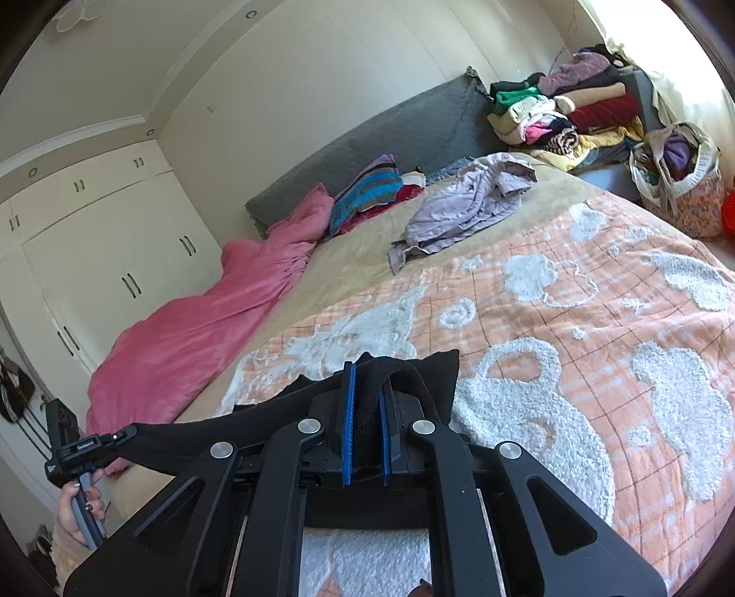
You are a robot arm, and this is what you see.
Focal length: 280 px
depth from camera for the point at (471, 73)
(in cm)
134.6 cm.
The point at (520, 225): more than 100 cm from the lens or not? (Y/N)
N.
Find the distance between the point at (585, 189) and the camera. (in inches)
19.9 in.
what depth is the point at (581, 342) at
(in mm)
238 mm.
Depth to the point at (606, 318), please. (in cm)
23.6 cm.
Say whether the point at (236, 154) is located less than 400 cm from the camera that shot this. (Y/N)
Y.
